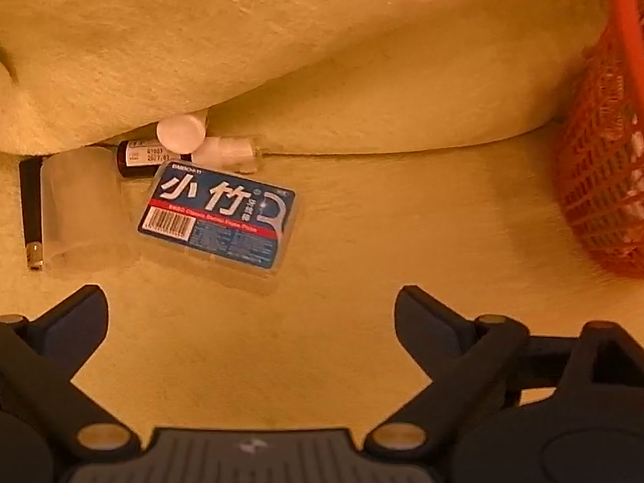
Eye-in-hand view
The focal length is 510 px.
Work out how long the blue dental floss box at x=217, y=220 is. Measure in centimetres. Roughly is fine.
7 cm
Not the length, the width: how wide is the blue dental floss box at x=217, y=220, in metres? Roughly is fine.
0.04 m
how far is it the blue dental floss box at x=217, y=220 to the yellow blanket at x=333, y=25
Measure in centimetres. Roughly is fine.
11 cm
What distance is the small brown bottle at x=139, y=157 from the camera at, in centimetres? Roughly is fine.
28 cm
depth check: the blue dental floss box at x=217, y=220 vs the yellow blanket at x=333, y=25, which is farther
the blue dental floss box
